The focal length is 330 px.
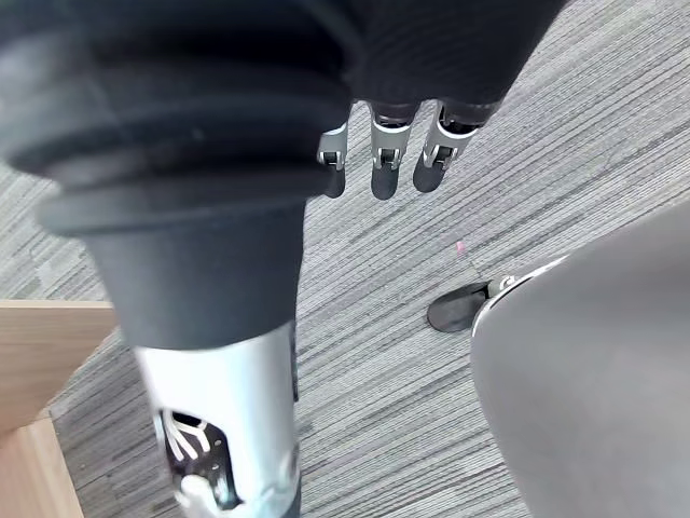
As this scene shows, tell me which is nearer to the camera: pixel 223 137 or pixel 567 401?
pixel 223 137

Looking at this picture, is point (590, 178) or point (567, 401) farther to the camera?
point (590, 178)

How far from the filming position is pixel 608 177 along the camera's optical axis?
1.665ft

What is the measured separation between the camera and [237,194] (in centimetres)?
4.3

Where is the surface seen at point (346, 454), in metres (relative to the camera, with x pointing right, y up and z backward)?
(0.021, -0.348, -0.621)

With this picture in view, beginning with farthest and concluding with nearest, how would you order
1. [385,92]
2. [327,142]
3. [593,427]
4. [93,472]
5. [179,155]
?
[93,472] > [327,142] > [593,427] > [385,92] > [179,155]

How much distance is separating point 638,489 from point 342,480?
2.106 ft

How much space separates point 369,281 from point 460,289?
0.542 ft

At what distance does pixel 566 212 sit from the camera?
525 mm

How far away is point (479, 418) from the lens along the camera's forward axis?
1.831 feet

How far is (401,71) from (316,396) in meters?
0.651

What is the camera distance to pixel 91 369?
32.13 inches

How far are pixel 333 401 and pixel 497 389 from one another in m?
0.561

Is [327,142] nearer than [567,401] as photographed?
No

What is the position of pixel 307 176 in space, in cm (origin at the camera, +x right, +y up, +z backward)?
(-0.4, 1.5, -5.1)

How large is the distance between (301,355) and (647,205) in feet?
2.084

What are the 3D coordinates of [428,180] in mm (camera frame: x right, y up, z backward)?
(57, 56, -200)

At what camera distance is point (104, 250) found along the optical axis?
46 mm

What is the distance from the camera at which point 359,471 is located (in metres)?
0.612

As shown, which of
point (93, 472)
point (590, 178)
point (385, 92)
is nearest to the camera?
point (385, 92)

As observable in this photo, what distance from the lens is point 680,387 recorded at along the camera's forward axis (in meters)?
0.077

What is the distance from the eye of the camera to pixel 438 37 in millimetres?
56

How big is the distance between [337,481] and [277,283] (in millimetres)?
696
